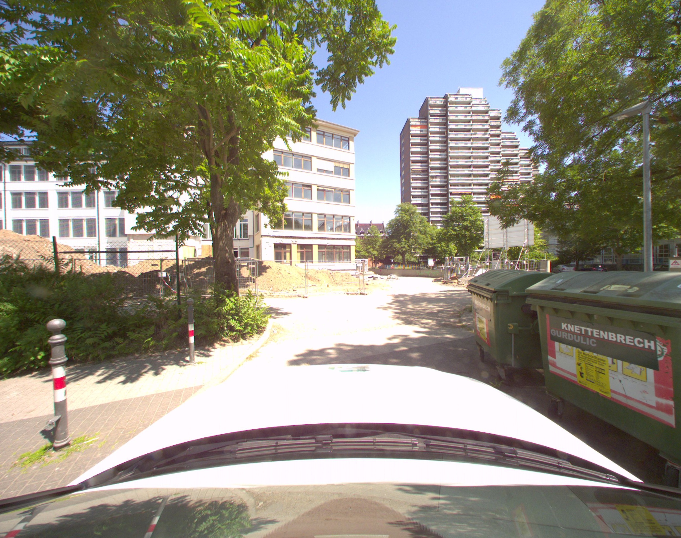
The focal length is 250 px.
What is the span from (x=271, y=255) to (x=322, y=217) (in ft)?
30.7

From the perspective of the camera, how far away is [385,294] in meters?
15.2

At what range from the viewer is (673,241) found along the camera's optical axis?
117 ft

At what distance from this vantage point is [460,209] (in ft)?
115

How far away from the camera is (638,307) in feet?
5.83

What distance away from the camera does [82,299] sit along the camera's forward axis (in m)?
4.59

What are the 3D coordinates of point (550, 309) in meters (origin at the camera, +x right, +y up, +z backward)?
(1.99, -0.40, -2.47)

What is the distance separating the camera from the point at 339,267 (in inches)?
1419

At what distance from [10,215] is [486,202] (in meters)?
60.0

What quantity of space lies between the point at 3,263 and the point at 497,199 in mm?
14042

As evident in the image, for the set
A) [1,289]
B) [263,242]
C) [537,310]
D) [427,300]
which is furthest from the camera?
[263,242]

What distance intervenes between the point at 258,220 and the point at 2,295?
31.8 metres

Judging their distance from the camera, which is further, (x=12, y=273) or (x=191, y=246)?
(x=191, y=246)

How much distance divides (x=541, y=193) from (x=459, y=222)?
89.1 ft

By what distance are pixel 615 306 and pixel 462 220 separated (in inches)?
1455

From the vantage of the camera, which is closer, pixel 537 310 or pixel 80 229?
pixel 537 310

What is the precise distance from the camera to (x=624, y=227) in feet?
45.1

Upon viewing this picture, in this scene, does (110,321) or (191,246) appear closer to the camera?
(110,321)

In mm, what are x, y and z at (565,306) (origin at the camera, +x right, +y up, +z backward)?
(1934, -337, -2243)

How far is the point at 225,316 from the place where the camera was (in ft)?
18.3

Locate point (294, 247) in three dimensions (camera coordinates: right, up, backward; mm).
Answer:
(-6624, 2603, -33126)

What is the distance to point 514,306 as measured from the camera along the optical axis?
10.7 ft

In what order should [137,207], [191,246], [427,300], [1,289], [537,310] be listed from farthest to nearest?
[191,246] → [137,207] → [427,300] → [1,289] → [537,310]
